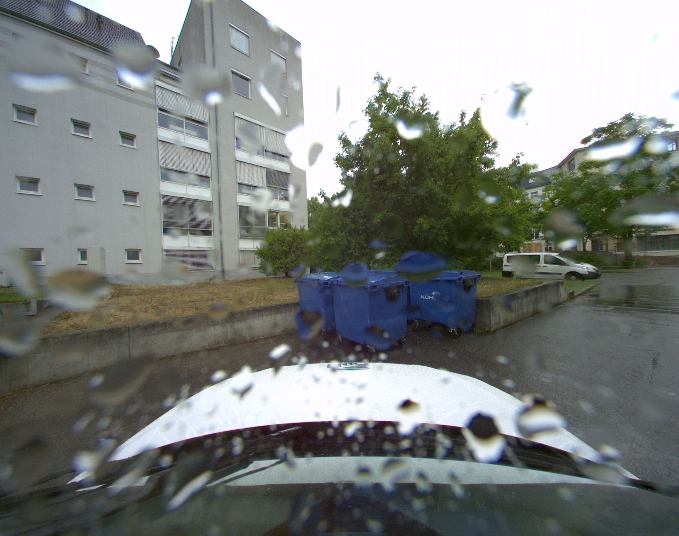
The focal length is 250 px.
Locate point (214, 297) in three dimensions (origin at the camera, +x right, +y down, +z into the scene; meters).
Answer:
(-3.95, 0.95, 7.75)

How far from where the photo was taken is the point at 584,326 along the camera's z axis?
5.51 metres

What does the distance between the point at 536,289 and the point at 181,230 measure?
17.4 meters

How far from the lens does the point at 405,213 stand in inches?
396

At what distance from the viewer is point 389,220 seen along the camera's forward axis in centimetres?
877

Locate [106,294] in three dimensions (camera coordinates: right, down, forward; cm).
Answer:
(-760, 90, 812)

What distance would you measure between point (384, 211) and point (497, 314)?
188 inches

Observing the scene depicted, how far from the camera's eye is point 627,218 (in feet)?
76.3

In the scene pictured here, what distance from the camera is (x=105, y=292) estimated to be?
28.3ft

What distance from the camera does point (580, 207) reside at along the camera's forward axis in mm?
28762

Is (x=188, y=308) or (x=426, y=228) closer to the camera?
(x=188, y=308)

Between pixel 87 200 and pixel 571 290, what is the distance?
2278cm

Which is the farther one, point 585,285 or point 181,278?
point 181,278

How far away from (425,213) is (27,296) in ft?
45.7

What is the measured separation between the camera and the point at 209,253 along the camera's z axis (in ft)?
53.1

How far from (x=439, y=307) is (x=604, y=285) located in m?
14.1

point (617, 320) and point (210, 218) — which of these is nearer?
point (617, 320)

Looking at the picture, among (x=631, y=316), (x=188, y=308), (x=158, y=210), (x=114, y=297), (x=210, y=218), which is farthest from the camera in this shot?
(x=210, y=218)

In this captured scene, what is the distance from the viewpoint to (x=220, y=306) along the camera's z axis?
19.6 feet

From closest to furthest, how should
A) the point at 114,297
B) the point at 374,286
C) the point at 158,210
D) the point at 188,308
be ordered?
the point at 374,286 < the point at 188,308 < the point at 114,297 < the point at 158,210

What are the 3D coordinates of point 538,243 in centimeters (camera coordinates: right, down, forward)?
(4310, -509, 5622)

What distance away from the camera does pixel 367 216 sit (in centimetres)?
1045

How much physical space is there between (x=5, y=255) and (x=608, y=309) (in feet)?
72.7
